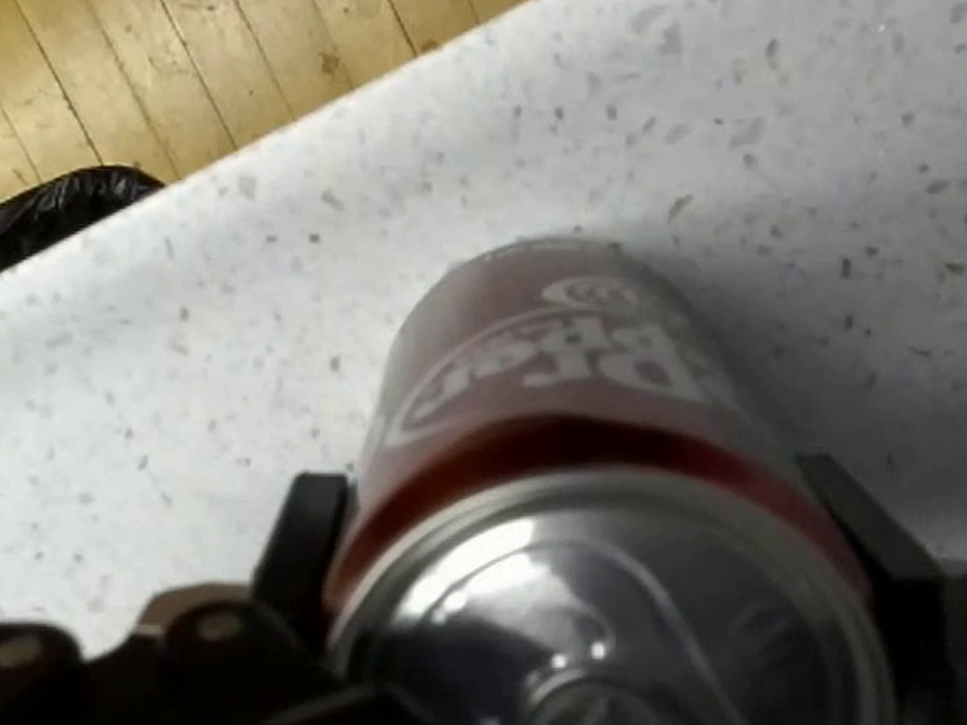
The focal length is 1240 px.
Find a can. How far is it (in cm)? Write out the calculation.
Position in the image: (600, 580)
Endpoints: (352, 519), (829, 519)
Apparent size = 829 − 352 = 477 px
Actual size ≈ 4.7 cm
Distance = focal length × actual size ÷ apparent size = 1240 × 4.7 ÷ 477 = 12.2 cm
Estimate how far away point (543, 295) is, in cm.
16.5
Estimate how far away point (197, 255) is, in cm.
21.3
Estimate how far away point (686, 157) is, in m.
0.198
